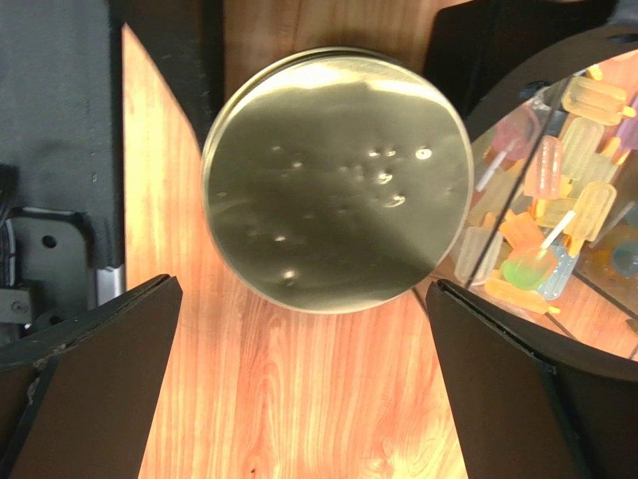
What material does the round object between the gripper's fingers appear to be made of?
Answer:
Shiny metal
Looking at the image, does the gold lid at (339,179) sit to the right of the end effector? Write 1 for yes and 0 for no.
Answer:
1
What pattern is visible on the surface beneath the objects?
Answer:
The surface displays a streaked wood-grain pattern.
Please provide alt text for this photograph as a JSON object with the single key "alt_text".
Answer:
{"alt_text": "A view from above of a round golden object between two dark gripper fingers, with colourful miniature ice lollies in a clear container to the right."}
